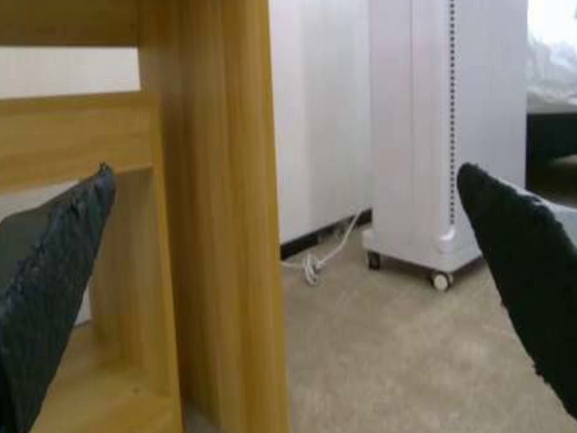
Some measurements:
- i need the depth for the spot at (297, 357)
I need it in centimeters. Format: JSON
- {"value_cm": 100.6}
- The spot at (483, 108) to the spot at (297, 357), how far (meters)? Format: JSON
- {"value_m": 0.775}
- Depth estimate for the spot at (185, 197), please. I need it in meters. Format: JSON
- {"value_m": 0.756}
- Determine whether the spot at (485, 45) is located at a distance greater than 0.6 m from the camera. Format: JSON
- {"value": true}
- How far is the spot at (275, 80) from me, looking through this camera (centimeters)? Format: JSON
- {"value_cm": 151.9}
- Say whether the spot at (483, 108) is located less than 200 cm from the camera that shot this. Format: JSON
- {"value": true}
